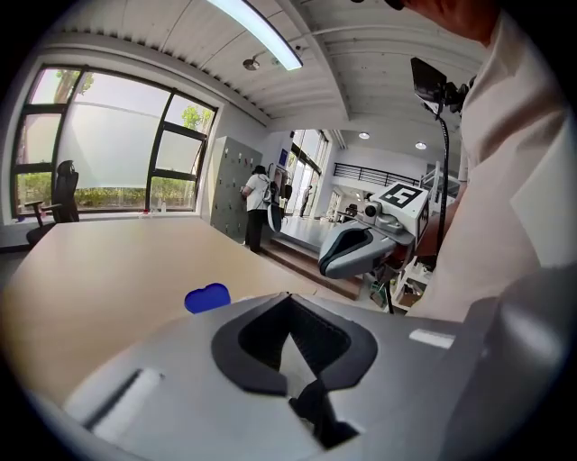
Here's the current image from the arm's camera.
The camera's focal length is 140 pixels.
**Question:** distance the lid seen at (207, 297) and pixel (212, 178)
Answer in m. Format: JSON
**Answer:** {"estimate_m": 2.5}

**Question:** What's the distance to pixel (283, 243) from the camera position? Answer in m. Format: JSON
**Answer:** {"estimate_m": 2.7}

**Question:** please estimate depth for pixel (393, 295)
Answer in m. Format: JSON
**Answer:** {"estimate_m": 1.4}

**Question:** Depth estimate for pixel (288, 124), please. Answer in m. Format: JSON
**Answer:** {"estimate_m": 2.6}

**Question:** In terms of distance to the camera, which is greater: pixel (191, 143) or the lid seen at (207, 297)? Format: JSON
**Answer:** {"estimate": "pixel (191, 143)"}

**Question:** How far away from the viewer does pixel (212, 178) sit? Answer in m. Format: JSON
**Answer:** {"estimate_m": 2.1}

